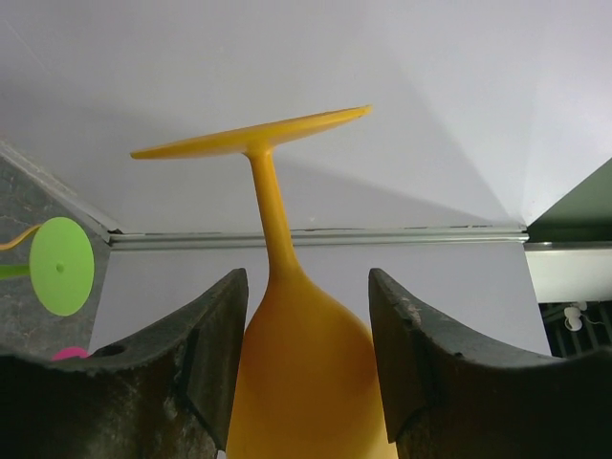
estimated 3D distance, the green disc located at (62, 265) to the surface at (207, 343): 24.7 centimetres.
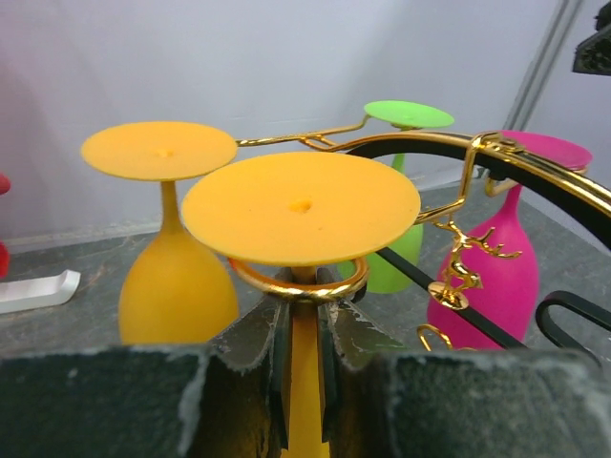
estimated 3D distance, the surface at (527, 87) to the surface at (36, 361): 87.8 centimetres.
